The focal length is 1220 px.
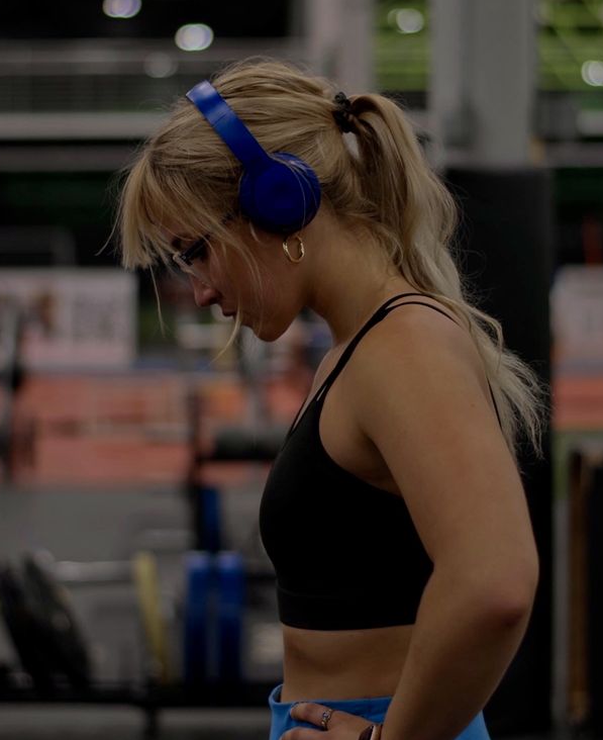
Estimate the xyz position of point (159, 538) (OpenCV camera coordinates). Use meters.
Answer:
(-0.76, 0.90, 6.50)

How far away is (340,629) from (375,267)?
1.07 feet

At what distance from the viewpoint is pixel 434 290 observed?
3.73 ft

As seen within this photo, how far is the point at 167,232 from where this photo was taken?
43.4 inches

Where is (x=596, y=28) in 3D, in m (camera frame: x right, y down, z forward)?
(4.24, -4.90, 17.54)

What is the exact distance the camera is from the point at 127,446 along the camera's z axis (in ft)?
35.0

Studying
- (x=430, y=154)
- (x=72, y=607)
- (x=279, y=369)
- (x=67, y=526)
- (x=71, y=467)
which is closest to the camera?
(x=430, y=154)

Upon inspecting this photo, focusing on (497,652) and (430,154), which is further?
(430,154)

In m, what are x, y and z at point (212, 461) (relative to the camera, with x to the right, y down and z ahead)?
(-0.39, 0.40, 5.35)

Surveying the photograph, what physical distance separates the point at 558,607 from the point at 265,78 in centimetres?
357

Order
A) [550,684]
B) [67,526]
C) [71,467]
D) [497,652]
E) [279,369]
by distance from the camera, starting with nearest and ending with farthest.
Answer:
[497,652]
[550,684]
[67,526]
[71,467]
[279,369]

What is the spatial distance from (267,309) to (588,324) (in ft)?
46.9

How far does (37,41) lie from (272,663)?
2070 centimetres

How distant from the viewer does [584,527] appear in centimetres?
371

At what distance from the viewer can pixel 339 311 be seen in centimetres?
111

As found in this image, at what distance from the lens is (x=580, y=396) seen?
13.1 m

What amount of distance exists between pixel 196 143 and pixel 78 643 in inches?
118

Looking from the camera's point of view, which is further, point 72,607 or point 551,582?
point 72,607

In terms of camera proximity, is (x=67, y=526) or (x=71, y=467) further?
(x=71, y=467)

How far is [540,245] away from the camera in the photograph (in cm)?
316

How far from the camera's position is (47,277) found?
14.3m

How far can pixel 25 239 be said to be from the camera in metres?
16.5

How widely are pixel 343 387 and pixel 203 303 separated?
20 centimetres
